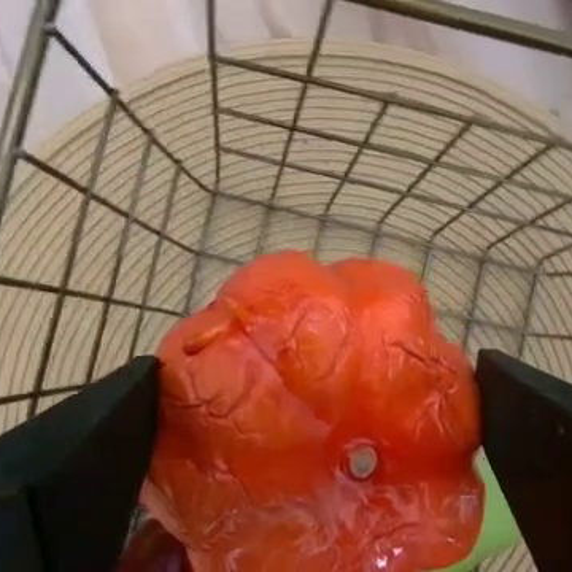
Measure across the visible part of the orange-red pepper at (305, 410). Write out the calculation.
True size ≈ 5.9 cm
Edge pixels: (162, 412), (478, 409)
Size in pixels = √((478 - 162)² + (412 - 409)²) = 316 px
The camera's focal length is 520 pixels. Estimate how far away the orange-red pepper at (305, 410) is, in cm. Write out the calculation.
Distance from the camera = focal length · true size / size in pixels = 520 · 5.9 / 316 = 9.7 cm
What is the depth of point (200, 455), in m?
0.09
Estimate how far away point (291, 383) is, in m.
0.09
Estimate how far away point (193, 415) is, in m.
0.09
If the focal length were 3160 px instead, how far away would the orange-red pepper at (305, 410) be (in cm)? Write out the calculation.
Distance from the camera = focal length · true size / size in pixels = 3160 · 5.9 / 316 = 59.0 cm
